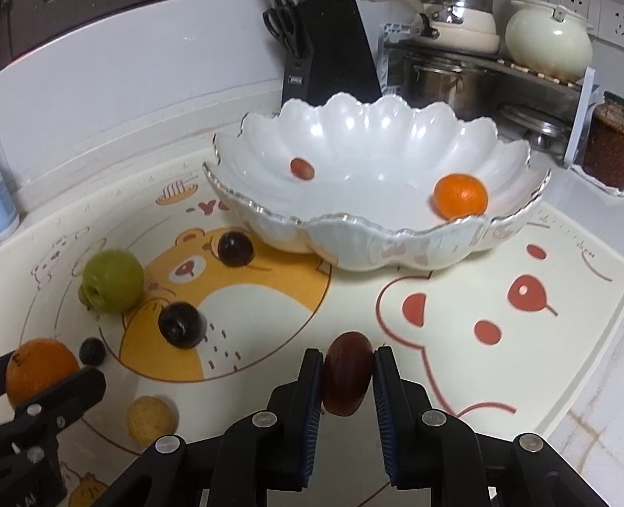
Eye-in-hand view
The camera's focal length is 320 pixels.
Say the depth of the point at column 536, row 176.
Answer: approximately 208 millimeters
Would you say the white bowl at column 290, row 132 or the dark red fruit at column 348, row 378 is farther from the camera?
Answer: the white bowl
Depth to the small orange at column 461, row 195, please.
Answer: approximately 235 millimeters
the point at column 373, row 50 vs the point at column 271, row 345, which is further away
Answer: the point at column 373, row 50
